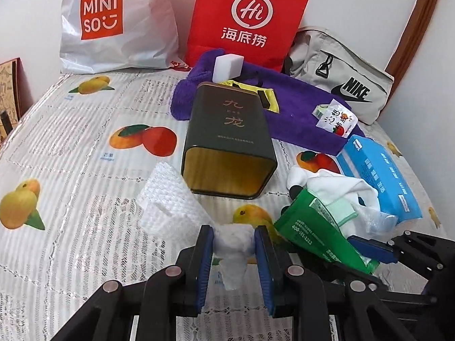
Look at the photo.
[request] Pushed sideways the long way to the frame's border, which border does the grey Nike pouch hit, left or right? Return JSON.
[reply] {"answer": "left"}
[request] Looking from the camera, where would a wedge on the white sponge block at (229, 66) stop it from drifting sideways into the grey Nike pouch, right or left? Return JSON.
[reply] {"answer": "right"}
